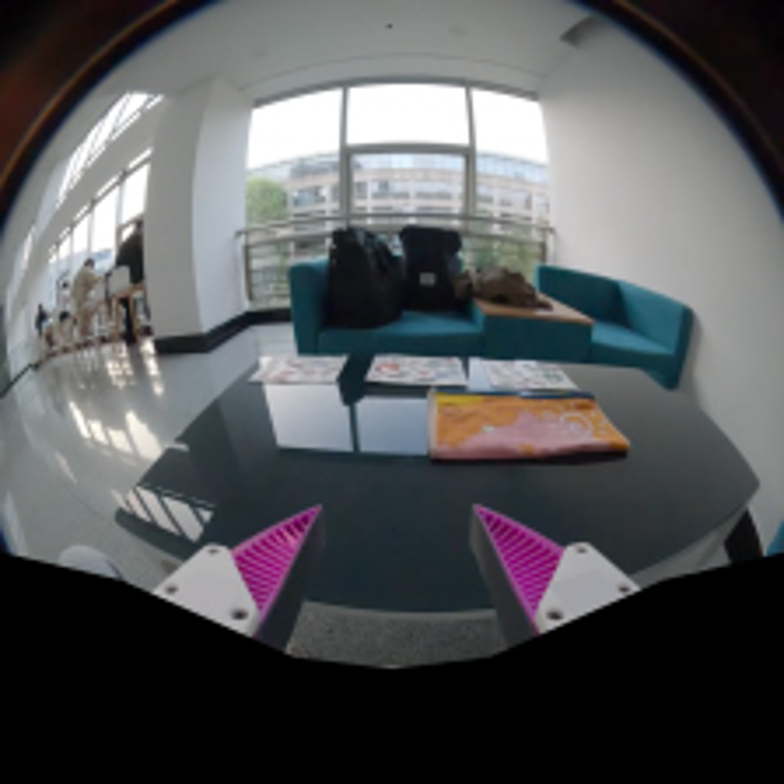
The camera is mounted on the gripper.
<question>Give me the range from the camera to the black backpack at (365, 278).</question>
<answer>~1043 millimeters</answer>
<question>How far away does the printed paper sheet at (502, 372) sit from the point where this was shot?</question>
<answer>~673 millimeters</answer>
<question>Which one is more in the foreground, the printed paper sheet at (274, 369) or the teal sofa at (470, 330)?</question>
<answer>the printed paper sheet</answer>
